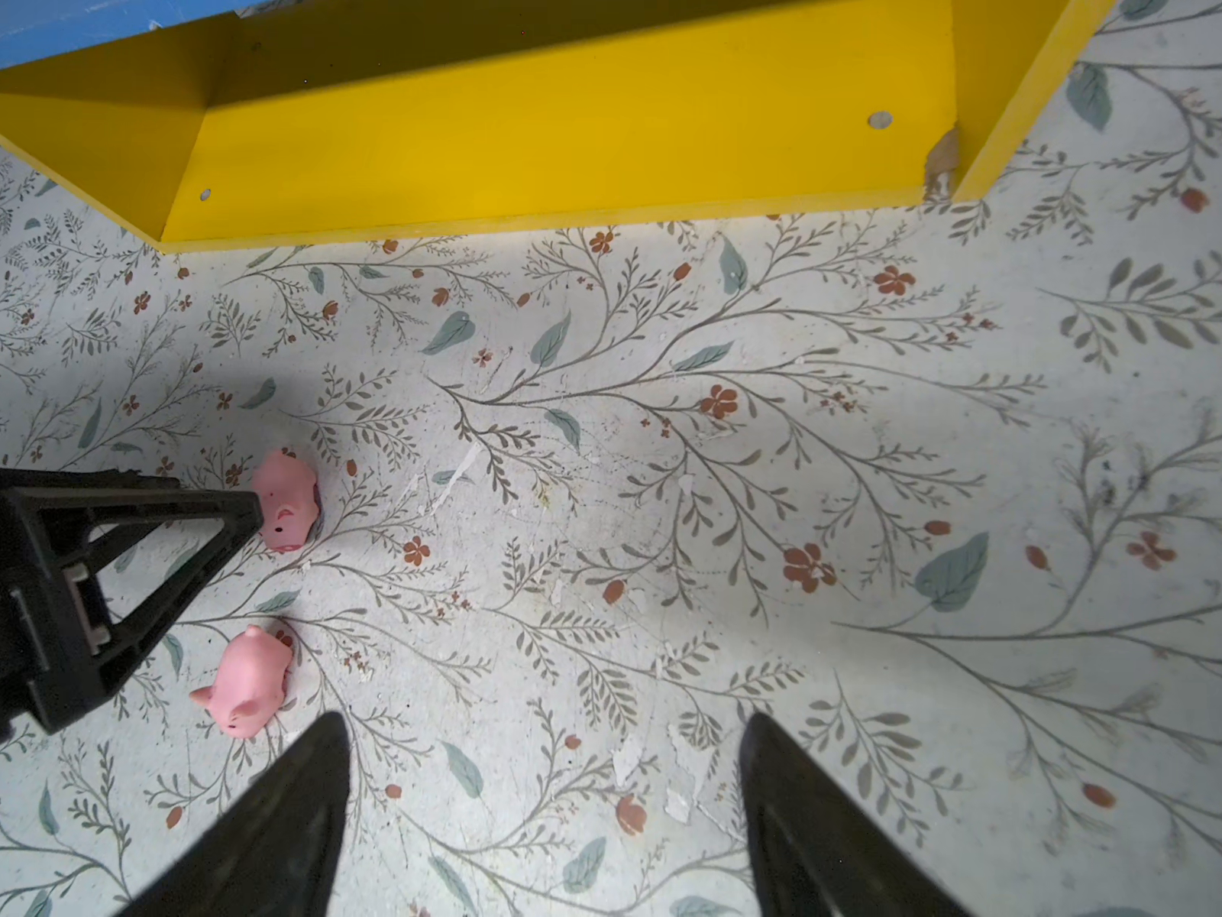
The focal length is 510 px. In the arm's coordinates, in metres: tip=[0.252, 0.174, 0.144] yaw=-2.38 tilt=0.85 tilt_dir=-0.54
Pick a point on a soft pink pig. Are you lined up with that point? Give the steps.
Soft pink pig: at (283, 482)
Where the gripper would land if lowered straight down: (634, 685)
Error right in the picture: about -0.179 m
Error up in the picture: about 0.093 m
Picture right, in the arm's axes = (cos(yaw), sin(yaw)) = (cos(-2.38), sin(-2.38)) = (-0.724, -0.690)
Picture up, in the arm's axes = (-sin(yaw), cos(yaw)) = (0.690, -0.724)
Move = error right * picture right + error up * picture up = -0.179 * (-0.724, -0.690) + 0.093 * (0.690, -0.724) = (0.194, 0.056) m
Target = tip + move = (0.252, 0.174) + (0.194, 0.056) = (0.446, 0.230) m
Distance to move = sqrt(0.194^2 + 0.056^2) = 0.202 m
Lined up (within 0.02 m)? 0.202 >= 0.02, so no
